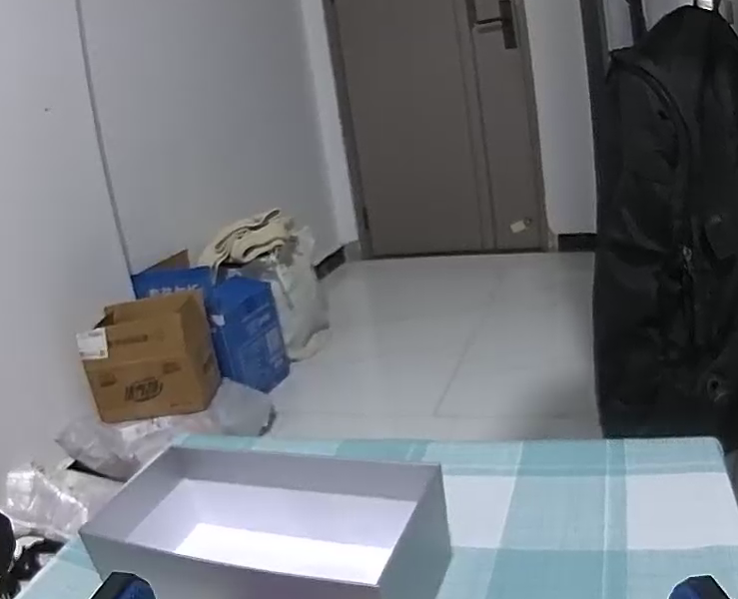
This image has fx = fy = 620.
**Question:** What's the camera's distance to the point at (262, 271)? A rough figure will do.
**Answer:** 5 ft

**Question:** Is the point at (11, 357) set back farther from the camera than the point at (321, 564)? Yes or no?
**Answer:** yes

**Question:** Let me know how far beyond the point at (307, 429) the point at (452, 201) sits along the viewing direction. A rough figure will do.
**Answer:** 4 ft

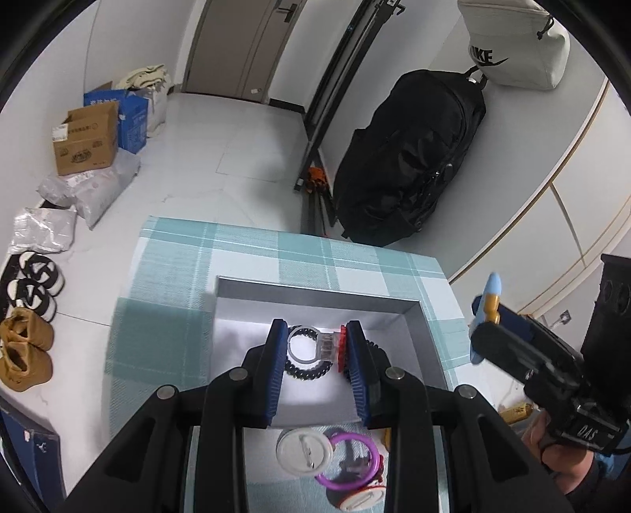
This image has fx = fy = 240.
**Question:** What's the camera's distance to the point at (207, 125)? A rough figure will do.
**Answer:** 4 ft

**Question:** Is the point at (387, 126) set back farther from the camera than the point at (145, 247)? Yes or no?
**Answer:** yes

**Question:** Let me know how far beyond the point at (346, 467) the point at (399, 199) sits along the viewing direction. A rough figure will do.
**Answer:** 1 ft

